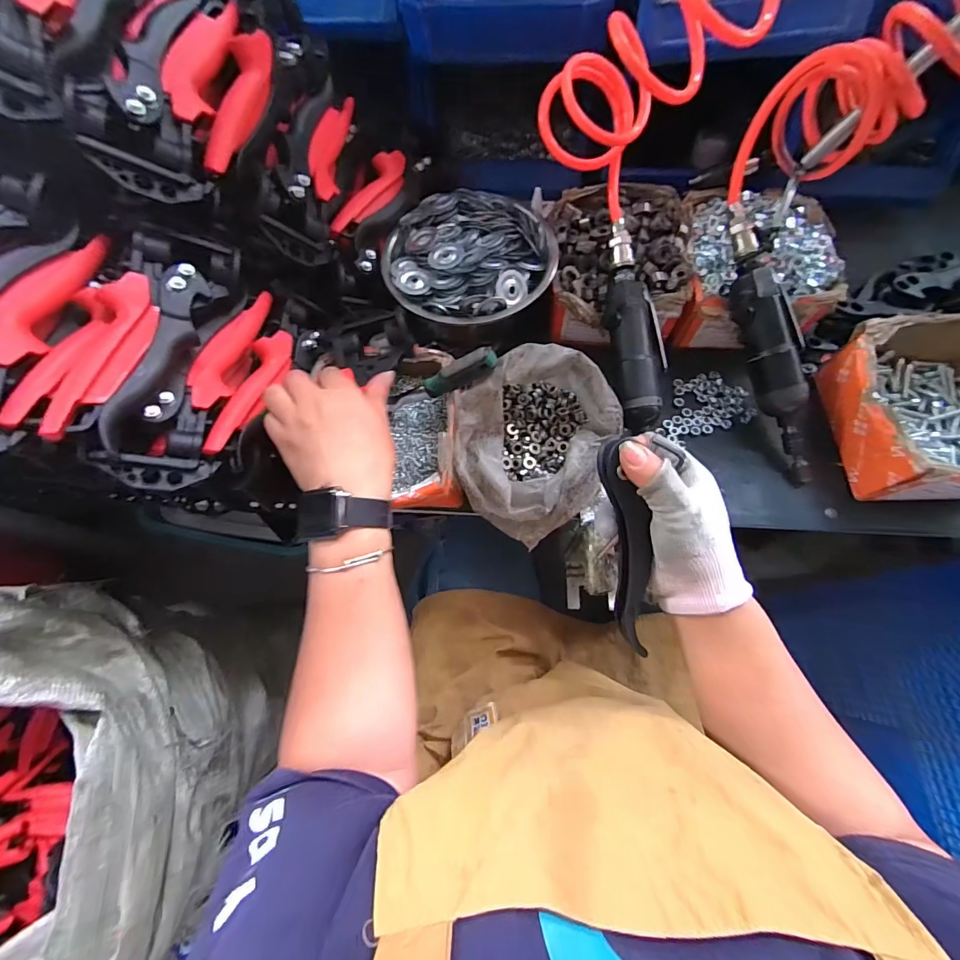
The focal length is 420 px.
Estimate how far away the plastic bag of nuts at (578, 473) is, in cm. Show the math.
Opposite edges: (531, 344), (531, 549)
Physical size ~ 18.4 cm
Size in pixels = 549 - 344 = 205 px
Distance from the camera = focal length * physical size / size in pixels = 420 * 18.4 / 205 = 37.7 cm
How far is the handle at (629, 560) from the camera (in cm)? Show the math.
Opposite edges: (617, 438), (643, 657)
Physical size ~ 15.9 cm
Size in pixels = sqrt((643 - 617)**2 + (657 - 438)**2) = 221 px
Distance from the camera = focal length * physical size / size in pixels = 420 * 15.9 / 221 = 30.2 cm
